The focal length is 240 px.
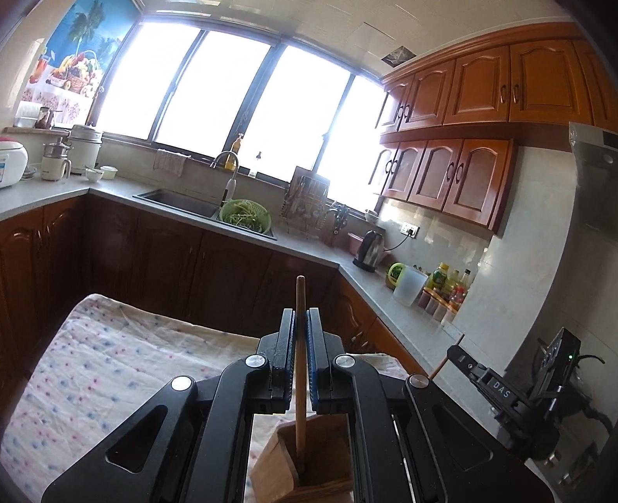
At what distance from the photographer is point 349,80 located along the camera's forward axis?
1.645 m

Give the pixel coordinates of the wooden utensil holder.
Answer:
(310, 463)

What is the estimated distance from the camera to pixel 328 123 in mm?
1743

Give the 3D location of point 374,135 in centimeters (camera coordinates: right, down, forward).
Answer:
(50.6, -88.1, 163.8)

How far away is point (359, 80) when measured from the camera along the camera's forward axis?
65.75 inches

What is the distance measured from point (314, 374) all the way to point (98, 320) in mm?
472

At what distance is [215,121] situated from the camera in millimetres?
1531

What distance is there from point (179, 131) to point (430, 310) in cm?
201.6

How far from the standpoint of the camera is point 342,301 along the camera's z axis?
1.134 metres

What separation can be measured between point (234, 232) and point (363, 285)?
64.2 cm

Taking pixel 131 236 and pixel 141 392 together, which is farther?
pixel 131 236

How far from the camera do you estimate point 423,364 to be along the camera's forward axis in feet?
1.912

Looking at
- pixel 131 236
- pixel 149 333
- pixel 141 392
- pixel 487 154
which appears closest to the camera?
pixel 141 392

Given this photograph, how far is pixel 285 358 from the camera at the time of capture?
0.272 feet

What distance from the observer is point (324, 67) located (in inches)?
61.98

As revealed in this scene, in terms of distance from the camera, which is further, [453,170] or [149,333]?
[453,170]

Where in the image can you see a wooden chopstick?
(300, 373)

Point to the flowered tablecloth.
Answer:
[95,369]

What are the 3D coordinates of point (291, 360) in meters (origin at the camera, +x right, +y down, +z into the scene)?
(-0.006, 0.041, 0.083)

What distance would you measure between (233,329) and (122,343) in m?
0.998
